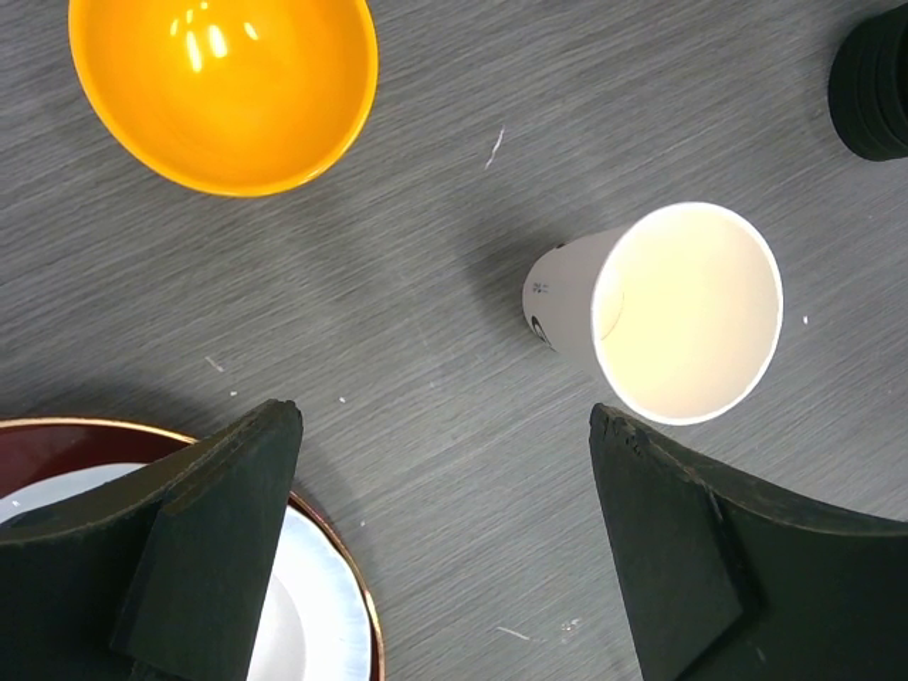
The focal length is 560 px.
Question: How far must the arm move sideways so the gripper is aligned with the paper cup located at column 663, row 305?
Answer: Right 0.110 m.

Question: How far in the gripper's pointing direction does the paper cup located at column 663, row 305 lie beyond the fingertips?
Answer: About 0.113 m.

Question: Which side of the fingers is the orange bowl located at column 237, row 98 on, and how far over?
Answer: Left 0.095 m.

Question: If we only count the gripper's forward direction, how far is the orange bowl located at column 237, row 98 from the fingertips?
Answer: About 0.167 m.

